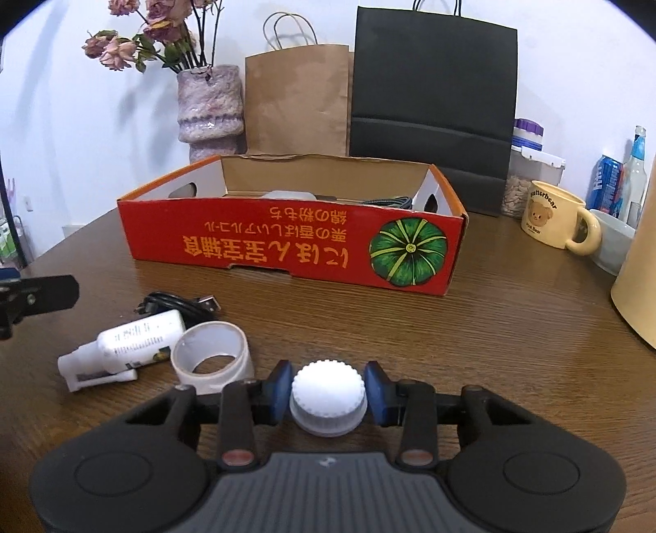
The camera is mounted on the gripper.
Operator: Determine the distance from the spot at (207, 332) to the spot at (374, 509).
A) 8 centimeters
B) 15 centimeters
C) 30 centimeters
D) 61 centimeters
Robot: B
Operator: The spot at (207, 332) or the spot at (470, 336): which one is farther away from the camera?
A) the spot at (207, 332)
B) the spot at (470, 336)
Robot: B
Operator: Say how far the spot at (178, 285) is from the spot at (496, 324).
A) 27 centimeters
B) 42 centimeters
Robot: A
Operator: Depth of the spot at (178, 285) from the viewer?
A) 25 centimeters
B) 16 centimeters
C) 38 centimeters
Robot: A
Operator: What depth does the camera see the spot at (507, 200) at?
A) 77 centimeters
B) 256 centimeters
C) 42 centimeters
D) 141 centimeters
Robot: C
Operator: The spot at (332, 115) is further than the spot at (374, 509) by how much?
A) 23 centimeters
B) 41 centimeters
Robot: B
